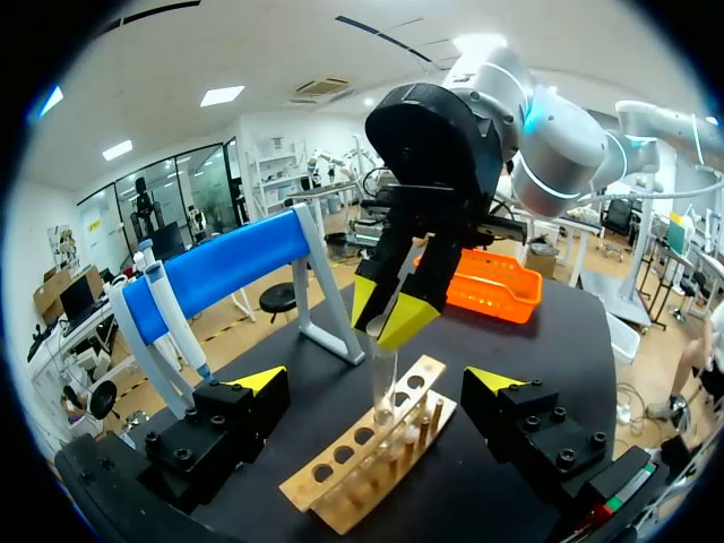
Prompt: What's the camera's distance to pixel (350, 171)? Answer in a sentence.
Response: From the lens, pixel (350, 171) is about 2.63 m away.

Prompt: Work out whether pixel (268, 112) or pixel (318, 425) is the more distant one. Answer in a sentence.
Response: Of pixel (268, 112) and pixel (318, 425), the one farther from the camera is pixel (268, 112).

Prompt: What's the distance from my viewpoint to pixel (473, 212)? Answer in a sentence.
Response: Relative to the camera, pixel (473, 212) sits at a depth of 0.14 m.

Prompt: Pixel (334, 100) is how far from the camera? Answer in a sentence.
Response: Along the camera's viewing axis, pixel (334, 100) is 3.64 m out.

